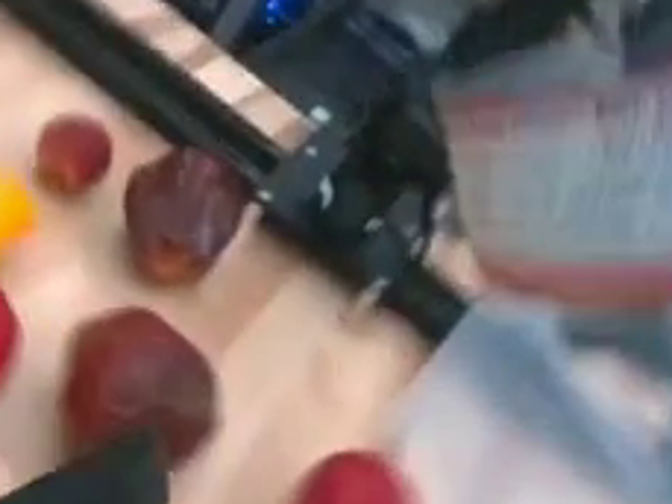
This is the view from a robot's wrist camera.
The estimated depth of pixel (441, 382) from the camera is 596 mm.
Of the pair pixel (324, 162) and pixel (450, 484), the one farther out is pixel (324, 162).
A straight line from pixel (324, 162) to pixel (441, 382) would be 242 mm long.
